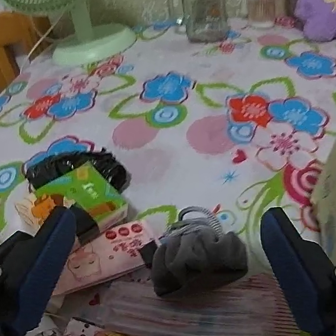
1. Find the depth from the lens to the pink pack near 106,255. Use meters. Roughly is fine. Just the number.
0.21
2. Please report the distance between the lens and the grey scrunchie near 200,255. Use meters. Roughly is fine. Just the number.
0.17
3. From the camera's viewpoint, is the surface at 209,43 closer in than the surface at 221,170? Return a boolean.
false
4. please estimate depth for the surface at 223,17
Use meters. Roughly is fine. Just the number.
0.46
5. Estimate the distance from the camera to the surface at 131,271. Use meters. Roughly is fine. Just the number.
0.21
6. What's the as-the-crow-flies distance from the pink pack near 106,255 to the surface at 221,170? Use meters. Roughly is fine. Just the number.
0.13
